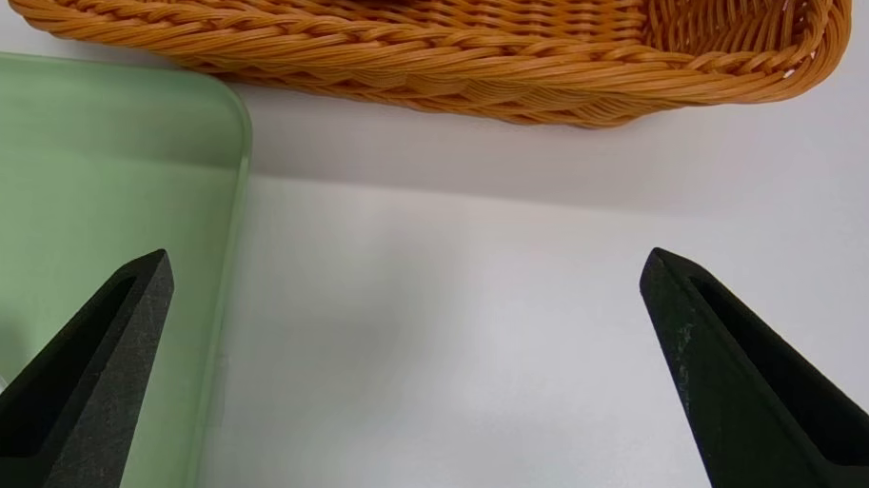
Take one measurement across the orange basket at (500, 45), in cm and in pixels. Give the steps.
Physical size ≈ 26.4 cm
Edge pixels: (69, 39), (849, 39)
Apparent size = 849 − 69 = 780 px
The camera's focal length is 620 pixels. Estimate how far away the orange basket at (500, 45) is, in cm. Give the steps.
Distance = focal length × physical size ÷ apparent size = 620 × 26.4 ÷ 780 = 21.0 cm
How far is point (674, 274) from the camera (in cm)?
10.7
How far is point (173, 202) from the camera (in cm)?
28.6
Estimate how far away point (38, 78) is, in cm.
30.2
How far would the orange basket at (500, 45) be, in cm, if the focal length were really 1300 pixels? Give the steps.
Distance = focal length × physical size ÷ apparent size = 1300 × 26.4 ÷ 780 = 44.0 cm
